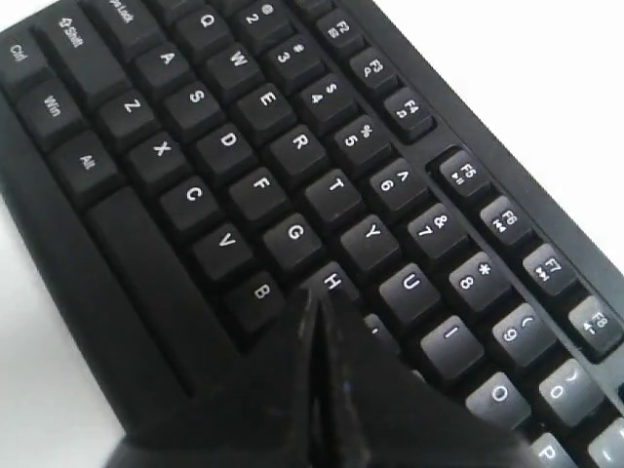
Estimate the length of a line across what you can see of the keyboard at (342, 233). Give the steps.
True span ≈ 17.2 cm
Edges: (21, 233), (582, 233)
Span in the image = 582 − 21 = 561 px
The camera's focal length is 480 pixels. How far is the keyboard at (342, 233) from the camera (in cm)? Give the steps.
Distance from the camera = focal length × true span ÷ span in the image = 480 × 17.2 ÷ 561 = 14.7 cm
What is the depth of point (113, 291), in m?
0.14
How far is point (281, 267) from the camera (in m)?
0.14
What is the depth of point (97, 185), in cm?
14.9
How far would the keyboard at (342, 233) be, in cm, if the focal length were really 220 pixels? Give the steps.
Distance from the camera = focal length × true span ÷ span in the image = 220 × 17.2 ÷ 561 = 6.7 cm
